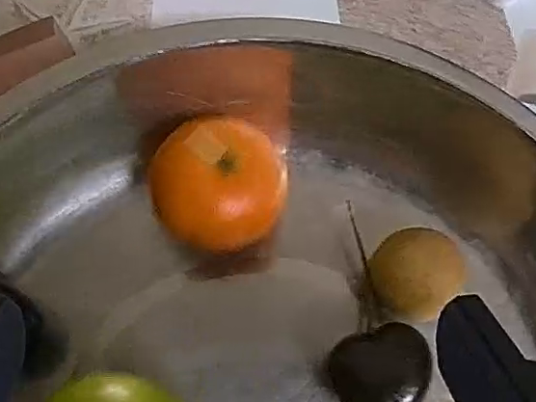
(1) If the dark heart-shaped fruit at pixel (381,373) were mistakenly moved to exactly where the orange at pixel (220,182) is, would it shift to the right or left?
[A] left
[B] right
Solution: [A] left
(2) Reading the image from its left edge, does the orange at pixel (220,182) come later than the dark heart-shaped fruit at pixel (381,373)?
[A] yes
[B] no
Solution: [B] no
